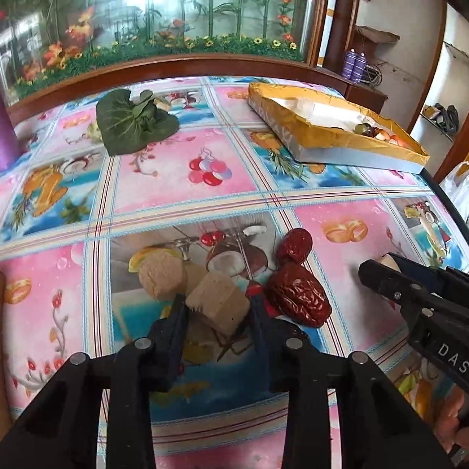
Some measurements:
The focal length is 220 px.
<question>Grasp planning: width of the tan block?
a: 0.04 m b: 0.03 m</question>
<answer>b</answer>
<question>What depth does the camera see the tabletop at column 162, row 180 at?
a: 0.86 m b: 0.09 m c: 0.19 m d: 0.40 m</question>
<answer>c</answer>
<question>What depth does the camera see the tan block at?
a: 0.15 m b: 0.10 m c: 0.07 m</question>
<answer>b</answer>
